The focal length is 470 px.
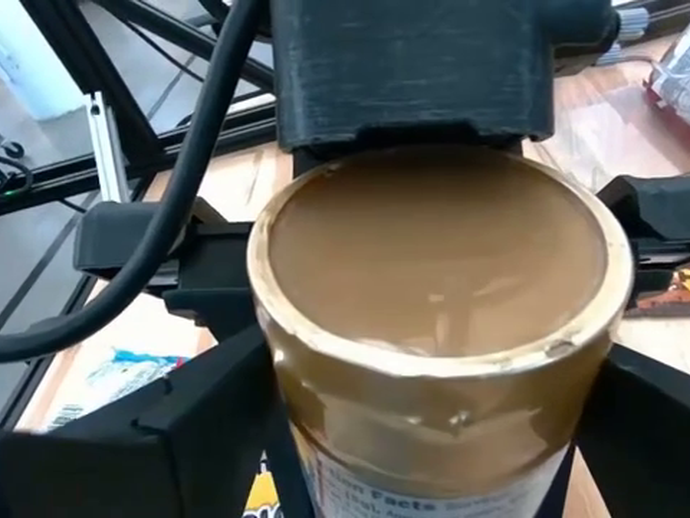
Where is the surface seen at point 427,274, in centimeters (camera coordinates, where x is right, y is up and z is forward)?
(1.2, -0.2, 6.9)

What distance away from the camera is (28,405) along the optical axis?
352 mm

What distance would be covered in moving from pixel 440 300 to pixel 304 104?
38 millimetres

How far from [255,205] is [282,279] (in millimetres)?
405

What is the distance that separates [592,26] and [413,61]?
0.030 m

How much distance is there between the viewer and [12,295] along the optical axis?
2105mm

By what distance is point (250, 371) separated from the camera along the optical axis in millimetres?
87

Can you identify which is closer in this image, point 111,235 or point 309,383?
point 309,383

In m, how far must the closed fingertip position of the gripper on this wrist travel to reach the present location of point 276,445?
0.051

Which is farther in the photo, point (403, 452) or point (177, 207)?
point (177, 207)

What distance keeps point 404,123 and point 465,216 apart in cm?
1.8

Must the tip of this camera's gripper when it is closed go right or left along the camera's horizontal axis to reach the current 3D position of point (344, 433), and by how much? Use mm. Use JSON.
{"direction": "left", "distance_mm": 18}

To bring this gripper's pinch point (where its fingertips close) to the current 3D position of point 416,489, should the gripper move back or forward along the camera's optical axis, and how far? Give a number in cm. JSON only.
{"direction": "back", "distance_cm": 3.7}

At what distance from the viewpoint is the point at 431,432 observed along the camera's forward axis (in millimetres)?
62

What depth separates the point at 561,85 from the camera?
1.521ft

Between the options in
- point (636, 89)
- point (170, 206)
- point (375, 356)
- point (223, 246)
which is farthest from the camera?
point (636, 89)

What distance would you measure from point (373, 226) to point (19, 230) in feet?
10.020

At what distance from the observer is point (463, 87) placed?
2.79 inches

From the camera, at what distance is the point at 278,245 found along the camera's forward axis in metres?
0.077

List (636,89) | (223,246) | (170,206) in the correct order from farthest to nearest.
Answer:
(636,89), (223,246), (170,206)

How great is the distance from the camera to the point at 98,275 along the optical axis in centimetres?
12.7

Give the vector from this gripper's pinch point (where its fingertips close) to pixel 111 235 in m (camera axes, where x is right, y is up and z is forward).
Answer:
(-0.079, 0.025, 0.019)

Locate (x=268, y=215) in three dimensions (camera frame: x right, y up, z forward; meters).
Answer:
(-0.013, 0.007, 0.081)

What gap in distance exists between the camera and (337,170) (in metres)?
0.087

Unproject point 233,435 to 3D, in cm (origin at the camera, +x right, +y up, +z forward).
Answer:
(-1.9, -3.0, 8.1)

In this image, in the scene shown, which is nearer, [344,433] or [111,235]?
[344,433]
